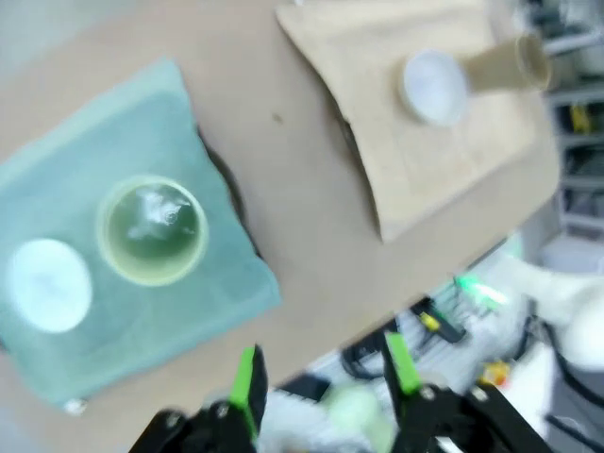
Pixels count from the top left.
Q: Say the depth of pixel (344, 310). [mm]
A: 556mm
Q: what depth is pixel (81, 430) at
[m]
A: 0.391m
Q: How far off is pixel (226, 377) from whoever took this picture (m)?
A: 0.488m
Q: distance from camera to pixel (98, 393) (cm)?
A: 39.9cm
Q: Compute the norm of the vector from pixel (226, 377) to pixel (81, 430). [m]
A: 0.259m
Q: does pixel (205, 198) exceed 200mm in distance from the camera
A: yes
